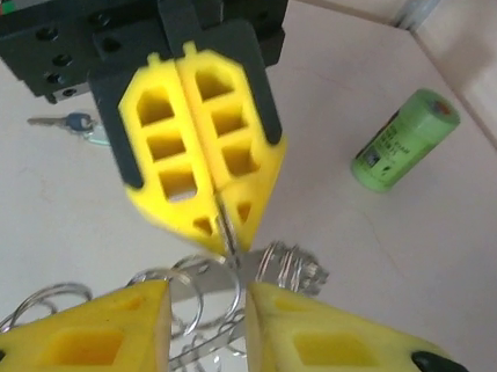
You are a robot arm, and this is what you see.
Tell me the along-axis distance from the gripper's tips to the green cylinder located at (426, 119). Roughly is fine. Spell it out.
Answer: three hundred nine millimetres
Work out how far left or right the green cylinder located at (426, 119) is from the claw. Roughly is fine. Spell it out.
Answer: right by one hundred ninety-eight millimetres
